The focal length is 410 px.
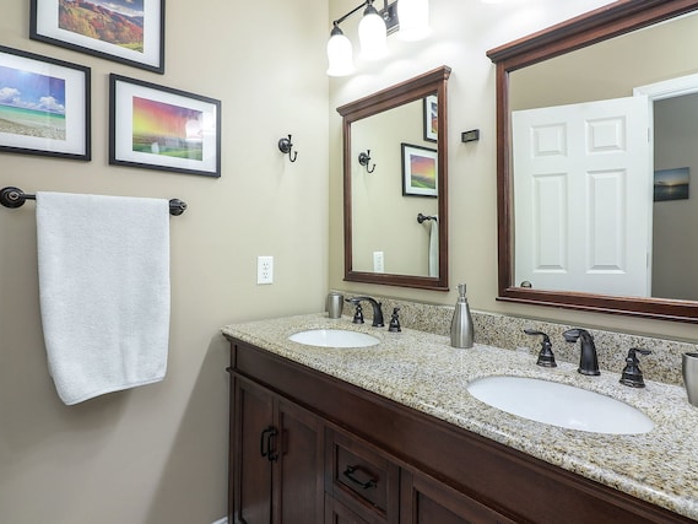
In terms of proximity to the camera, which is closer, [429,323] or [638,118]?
[638,118]

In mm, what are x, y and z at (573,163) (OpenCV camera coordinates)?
(670, -293, 1193)

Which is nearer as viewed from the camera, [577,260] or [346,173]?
[577,260]

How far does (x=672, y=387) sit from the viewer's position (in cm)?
95

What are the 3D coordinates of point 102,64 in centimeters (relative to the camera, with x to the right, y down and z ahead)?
(-84, -67, 141)

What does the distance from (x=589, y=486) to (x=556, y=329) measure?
2.10 ft

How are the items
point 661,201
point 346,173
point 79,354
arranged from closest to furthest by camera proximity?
1. point 661,201
2. point 79,354
3. point 346,173

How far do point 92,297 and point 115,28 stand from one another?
36.8 inches

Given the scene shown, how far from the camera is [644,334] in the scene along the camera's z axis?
1037 millimetres

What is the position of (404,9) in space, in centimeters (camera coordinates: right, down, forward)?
(20, -90, 144)

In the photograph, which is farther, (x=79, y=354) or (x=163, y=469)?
(x=163, y=469)

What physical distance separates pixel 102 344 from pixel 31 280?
0.97ft

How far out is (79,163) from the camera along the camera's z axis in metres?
1.37

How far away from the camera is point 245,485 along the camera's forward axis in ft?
5.19

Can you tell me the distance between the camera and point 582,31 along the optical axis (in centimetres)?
114

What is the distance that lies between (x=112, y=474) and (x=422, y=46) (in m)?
1.95

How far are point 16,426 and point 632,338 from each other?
1.80 m

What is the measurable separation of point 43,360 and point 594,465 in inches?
59.9

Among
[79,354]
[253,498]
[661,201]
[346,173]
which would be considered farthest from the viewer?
[346,173]

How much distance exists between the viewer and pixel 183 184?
1586 millimetres

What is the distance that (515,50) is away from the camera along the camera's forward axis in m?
1.27

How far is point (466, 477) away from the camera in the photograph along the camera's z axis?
0.80 m

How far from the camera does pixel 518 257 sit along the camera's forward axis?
130 cm
